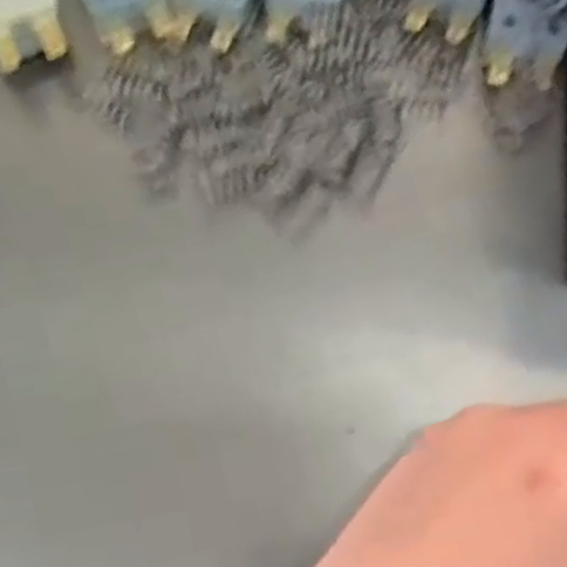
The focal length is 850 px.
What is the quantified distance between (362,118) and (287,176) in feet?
0.121

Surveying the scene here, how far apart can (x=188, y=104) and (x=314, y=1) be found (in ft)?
0.180

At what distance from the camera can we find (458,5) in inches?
11.43

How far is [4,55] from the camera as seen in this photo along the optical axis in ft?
0.918

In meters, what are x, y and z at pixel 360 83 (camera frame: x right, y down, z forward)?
(0.026, -0.067, 0.285)

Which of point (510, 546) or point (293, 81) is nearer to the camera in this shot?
point (510, 546)

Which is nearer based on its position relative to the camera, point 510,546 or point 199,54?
point 510,546

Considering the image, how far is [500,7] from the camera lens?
0.284 metres

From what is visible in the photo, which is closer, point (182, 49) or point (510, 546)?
point (510, 546)

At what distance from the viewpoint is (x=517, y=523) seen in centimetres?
17.4

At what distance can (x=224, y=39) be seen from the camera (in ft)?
0.965

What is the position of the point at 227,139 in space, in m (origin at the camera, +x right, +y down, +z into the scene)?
(-0.018, -0.047, 0.279)

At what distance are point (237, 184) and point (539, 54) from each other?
0.110 meters

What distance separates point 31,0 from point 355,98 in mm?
110

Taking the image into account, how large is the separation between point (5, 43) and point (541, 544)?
22.1 centimetres

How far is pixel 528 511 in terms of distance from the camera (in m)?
0.172

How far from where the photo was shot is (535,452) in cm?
18.0

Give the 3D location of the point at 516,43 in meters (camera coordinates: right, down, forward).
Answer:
(0.078, -0.080, 0.282)

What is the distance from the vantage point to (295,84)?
0.940 feet

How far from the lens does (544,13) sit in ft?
0.913

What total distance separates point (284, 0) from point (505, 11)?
7.4cm
